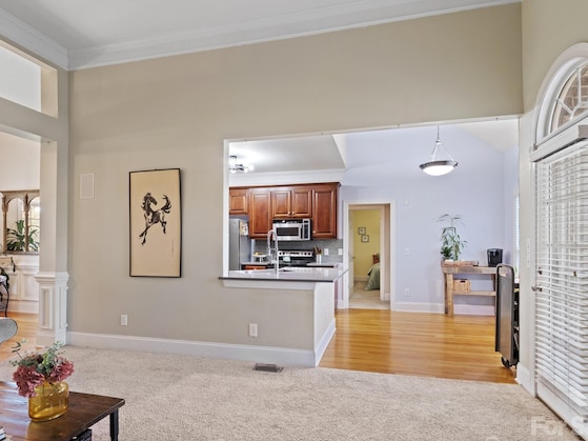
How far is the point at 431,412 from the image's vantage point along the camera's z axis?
2.45 meters

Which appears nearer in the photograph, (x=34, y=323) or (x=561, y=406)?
(x=561, y=406)

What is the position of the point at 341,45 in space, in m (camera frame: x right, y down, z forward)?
(0.46, -1.68, 3.43)

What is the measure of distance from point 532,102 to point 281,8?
2.39 m

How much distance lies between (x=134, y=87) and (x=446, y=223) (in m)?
5.13

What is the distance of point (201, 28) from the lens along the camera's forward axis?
3.75m

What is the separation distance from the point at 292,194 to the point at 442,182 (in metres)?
2.67

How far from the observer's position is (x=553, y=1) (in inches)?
97.3

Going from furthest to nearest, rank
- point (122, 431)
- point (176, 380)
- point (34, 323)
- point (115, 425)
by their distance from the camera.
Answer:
point (34, 323)
point (176, 380)
point (122, 431)
point (115, 425)

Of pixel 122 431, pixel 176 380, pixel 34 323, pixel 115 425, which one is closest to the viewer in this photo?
pixel 115 425

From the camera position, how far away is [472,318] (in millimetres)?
5555

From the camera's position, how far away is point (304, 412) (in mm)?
2459

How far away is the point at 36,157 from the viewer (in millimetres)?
6422

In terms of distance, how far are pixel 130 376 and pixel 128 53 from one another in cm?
339

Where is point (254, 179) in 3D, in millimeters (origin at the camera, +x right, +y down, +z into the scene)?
(-784, -808, 7050)

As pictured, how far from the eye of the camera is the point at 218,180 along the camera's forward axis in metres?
3.71

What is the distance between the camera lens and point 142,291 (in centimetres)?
393

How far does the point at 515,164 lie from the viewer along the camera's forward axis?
17.5 ft

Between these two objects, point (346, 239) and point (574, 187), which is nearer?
point (574, 187)

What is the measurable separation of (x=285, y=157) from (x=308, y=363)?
10.8 feet

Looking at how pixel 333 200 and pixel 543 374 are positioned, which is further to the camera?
pixel 333 200

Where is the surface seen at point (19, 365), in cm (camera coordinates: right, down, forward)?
(-119, 63, 156)

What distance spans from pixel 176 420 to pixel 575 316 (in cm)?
265
